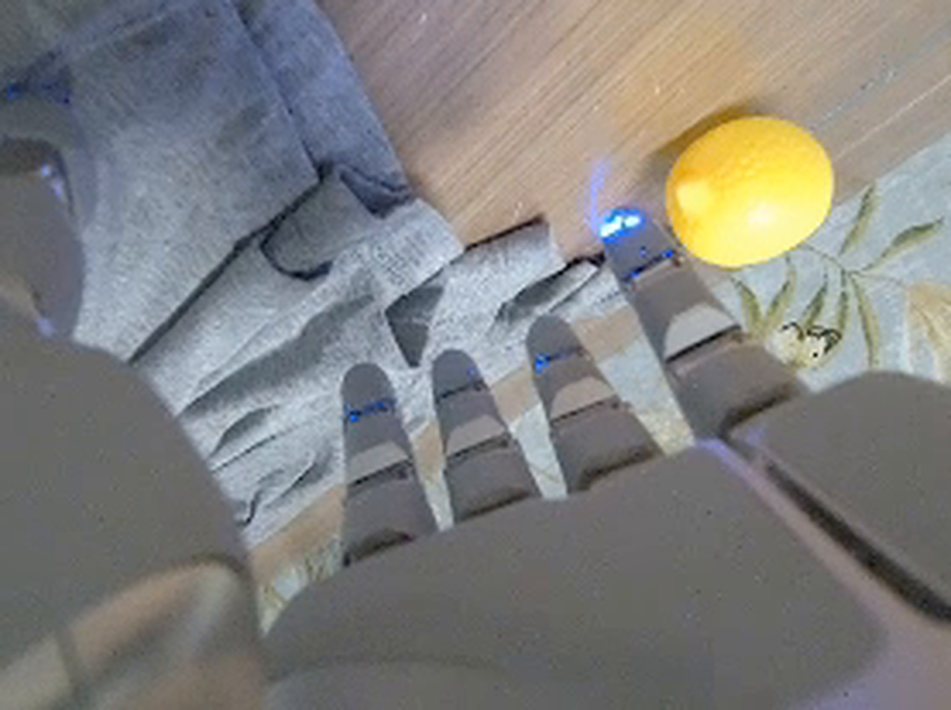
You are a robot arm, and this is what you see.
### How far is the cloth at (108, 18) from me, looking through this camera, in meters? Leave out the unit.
0.125

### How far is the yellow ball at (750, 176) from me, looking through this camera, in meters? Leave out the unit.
0.304

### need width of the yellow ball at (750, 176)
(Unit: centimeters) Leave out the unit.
6.6

